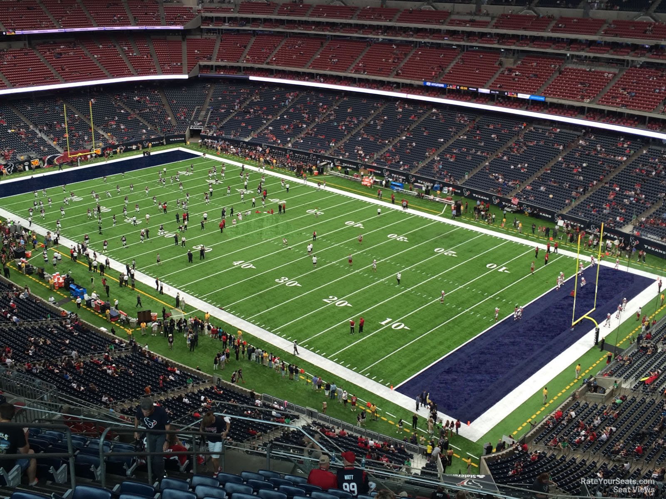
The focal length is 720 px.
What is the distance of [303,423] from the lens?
2858 centimetres

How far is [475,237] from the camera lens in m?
51.7

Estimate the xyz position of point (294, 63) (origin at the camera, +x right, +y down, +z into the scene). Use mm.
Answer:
(-4279, -20656, 79812)

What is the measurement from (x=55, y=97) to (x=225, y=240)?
3555cm

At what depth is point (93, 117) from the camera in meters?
73.2

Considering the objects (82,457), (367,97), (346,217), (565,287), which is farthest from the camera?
(367,97)

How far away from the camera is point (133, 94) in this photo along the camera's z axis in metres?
79.6

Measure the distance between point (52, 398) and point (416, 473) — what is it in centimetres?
1221

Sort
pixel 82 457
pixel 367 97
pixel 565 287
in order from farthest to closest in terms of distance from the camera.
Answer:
1. pixel 367 97
2. pixel 565 287
3. pixel 82 457

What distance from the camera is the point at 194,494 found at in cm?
1001

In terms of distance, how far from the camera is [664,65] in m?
59.6

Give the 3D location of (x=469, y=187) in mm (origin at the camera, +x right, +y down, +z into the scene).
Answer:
(11301, -5124, 59531)

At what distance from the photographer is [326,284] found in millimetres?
43750

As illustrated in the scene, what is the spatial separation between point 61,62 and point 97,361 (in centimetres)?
5283

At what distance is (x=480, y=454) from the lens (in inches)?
1143

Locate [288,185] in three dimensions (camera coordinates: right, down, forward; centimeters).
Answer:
(-383, -547, 6150)

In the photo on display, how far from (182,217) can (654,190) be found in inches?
1376

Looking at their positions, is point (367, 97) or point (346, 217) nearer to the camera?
point (346, 217)

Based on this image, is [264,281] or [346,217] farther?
[346,217]

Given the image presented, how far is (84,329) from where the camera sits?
35562mm

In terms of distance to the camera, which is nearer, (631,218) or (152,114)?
(631,218)

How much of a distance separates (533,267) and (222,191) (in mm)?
27211

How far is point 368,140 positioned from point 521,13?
63.7ft
